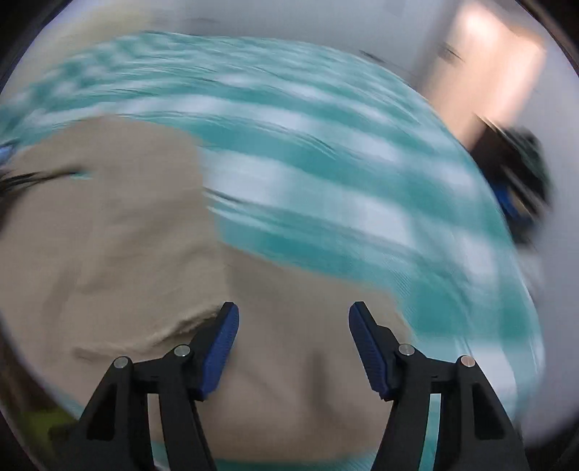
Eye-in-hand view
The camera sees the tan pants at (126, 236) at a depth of 16.3 centimeters.
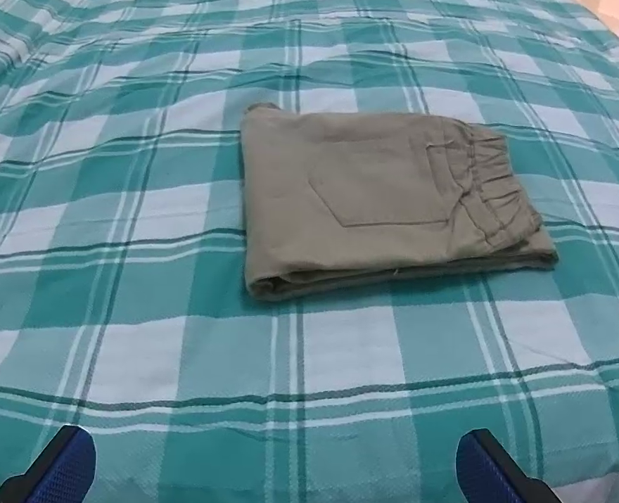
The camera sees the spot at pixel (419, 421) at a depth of 27.7 centimeters.
